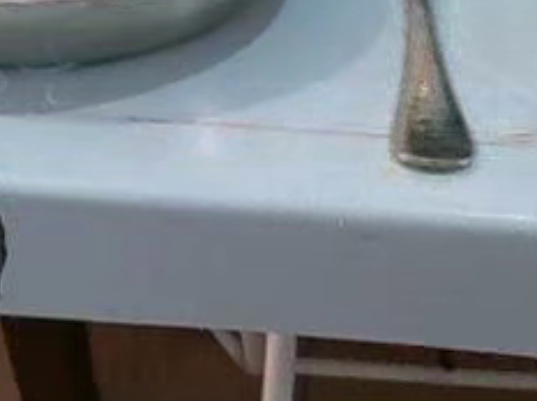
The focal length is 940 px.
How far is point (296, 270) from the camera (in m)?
0.21
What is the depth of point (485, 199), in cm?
20.3
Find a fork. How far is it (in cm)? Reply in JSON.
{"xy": [432, 134], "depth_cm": 22.4}
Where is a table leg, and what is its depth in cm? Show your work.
Location: (47, 349)
Endpoints: (23, 394), (93, 382)
Size in the image = √((93 - 23)² + (394 - 382)²) = 71 px
Actual size ≈ 7.3 cm
Depth = focal length · actual size / size in the image = 940 · 7.3 / 71 = 96.6 cm
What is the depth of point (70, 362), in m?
0.94
